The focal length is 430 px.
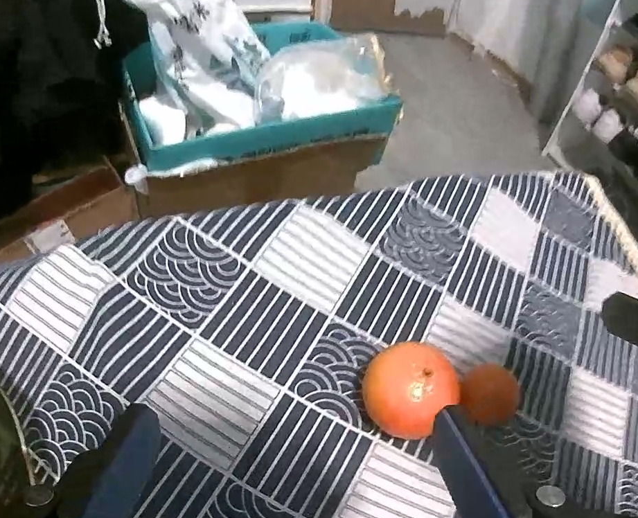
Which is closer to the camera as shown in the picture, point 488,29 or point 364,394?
point 364,394

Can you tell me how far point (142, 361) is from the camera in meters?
0.264

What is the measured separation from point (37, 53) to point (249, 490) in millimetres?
580

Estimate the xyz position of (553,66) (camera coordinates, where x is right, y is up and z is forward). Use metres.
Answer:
(0.837, 0.700, 1.238)

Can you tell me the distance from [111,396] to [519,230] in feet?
1.326

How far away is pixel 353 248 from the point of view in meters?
0.361

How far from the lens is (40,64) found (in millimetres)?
445

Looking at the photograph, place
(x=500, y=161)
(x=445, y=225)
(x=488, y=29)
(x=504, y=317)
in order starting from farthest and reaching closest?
(x=488, y=29) → (x=500, y=161) → (x=445, y=225) → (x=504, y=317)

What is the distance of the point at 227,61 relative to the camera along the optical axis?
486mm

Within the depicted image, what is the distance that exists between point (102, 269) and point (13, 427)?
139 millimetres

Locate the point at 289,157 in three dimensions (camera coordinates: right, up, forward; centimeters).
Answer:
(-3.7, 13.1, 53.8)

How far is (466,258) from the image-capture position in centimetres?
38.2

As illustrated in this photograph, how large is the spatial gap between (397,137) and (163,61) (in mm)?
804

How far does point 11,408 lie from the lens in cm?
19.0

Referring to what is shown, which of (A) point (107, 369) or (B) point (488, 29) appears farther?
(B) point (488, 29)

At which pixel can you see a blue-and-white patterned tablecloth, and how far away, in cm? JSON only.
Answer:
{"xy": [269, 326], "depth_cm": 31.3}

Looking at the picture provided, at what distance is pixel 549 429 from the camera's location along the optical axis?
0.970 ft

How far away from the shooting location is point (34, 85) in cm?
45.9
